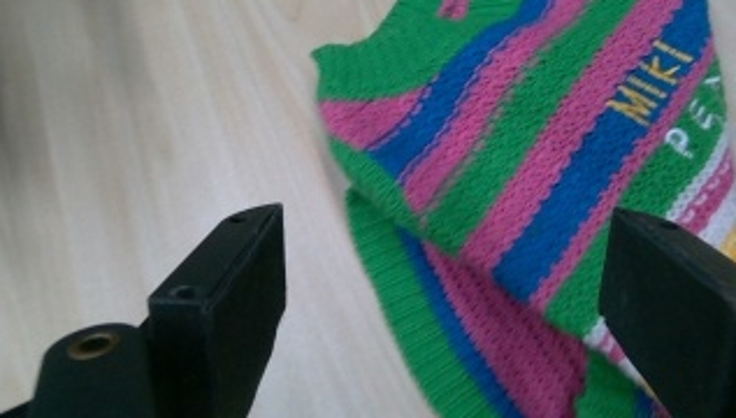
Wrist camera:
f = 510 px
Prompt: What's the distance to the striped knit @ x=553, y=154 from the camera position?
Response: ~16.5 cm

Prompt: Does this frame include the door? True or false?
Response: False

